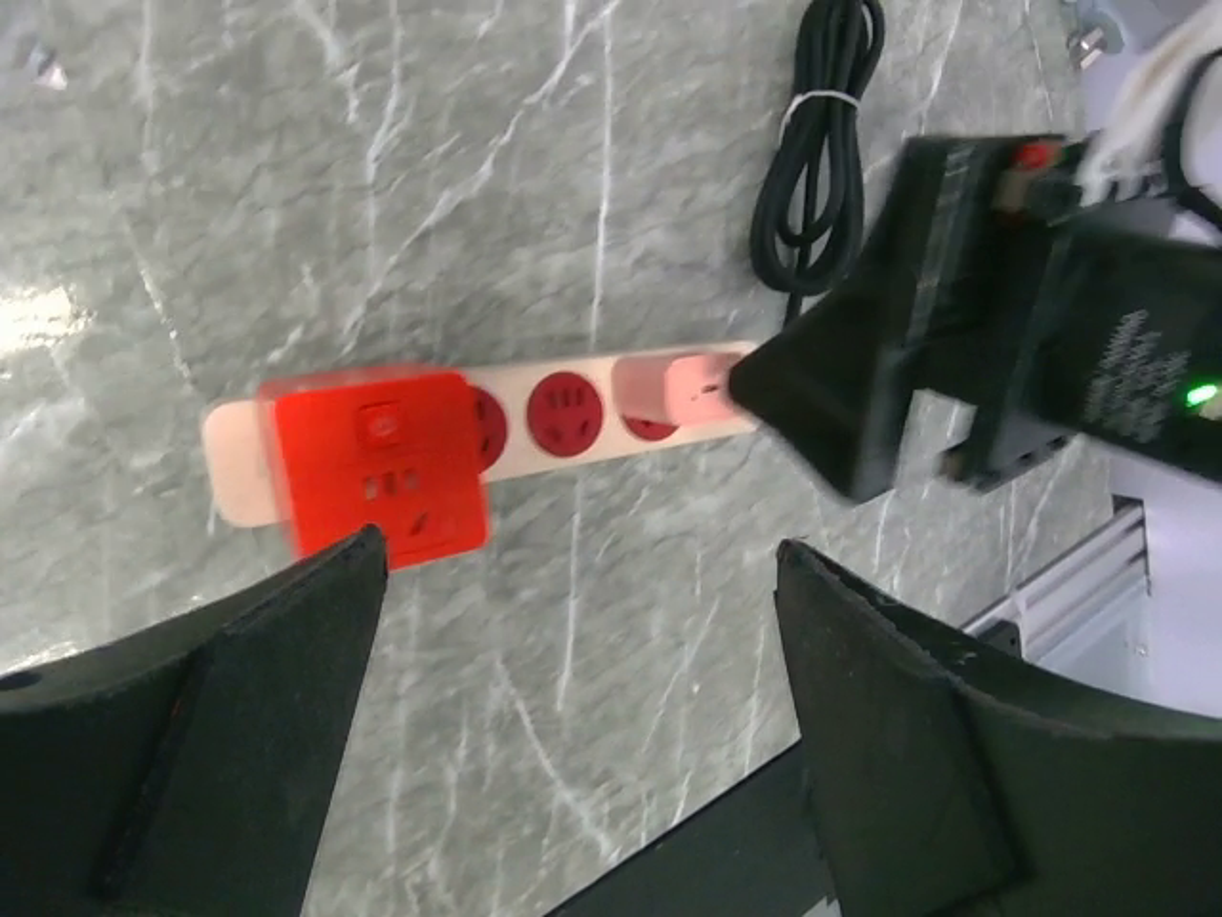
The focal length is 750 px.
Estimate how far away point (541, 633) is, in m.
0.363
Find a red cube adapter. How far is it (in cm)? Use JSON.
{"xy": [375, 447], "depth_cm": 22.4}
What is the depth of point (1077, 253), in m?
0.185
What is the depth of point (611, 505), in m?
0.373
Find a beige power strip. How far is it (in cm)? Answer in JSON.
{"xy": [243, 495], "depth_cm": 26.6}
